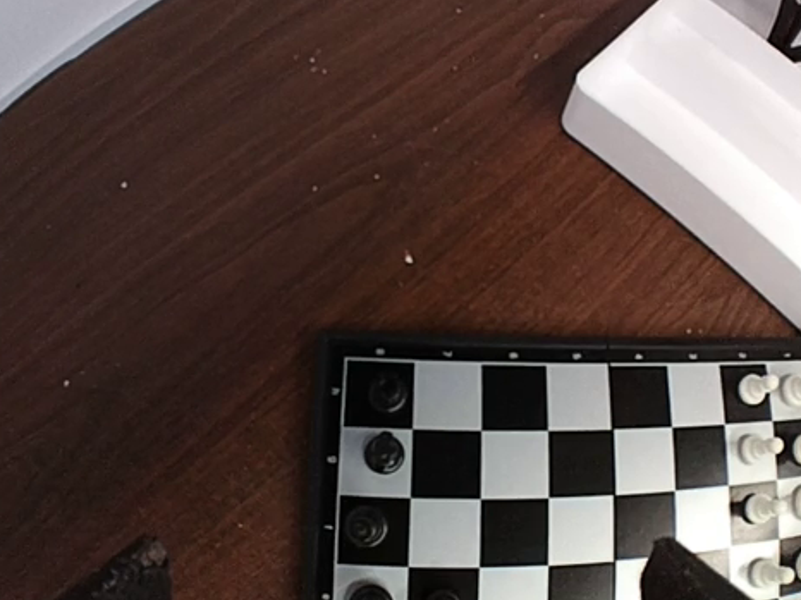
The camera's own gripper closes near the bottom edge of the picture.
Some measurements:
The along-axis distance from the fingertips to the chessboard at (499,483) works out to 12.6 centimeters.
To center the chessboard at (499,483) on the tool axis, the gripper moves 4.1 centimeters to the right and 10.0 centimeters down.
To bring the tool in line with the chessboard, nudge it right.
